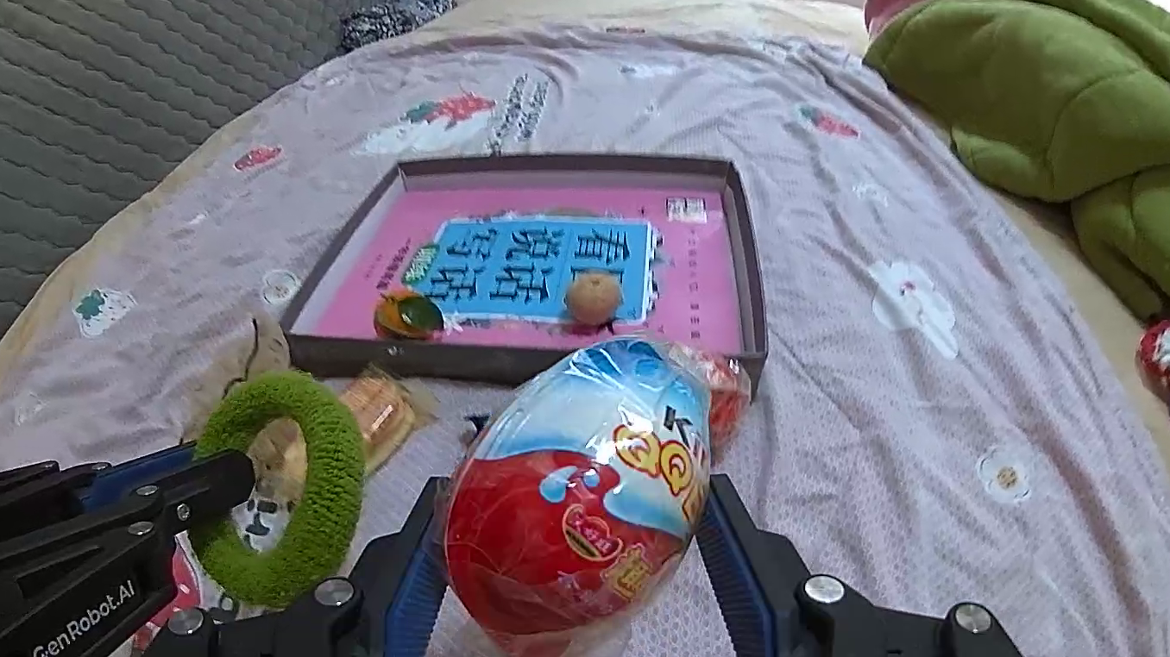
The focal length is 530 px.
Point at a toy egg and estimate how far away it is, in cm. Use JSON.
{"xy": [578, 497], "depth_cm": 8.2}
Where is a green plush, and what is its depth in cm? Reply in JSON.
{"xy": [310, 552], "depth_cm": 12.5}
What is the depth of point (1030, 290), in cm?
31.1
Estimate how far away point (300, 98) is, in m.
0.703
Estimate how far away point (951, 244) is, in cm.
36.2
